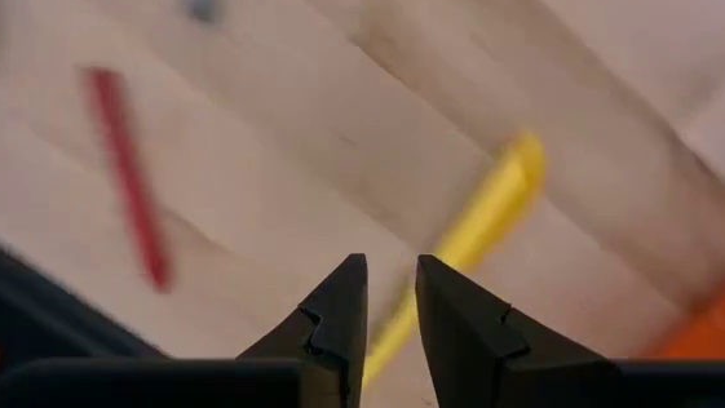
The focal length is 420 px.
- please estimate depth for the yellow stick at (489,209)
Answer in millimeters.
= 149
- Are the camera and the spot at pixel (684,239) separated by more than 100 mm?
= Yes.
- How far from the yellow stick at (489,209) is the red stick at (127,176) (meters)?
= 0.134
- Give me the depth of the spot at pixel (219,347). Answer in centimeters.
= 17.2
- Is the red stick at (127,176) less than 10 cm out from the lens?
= No.
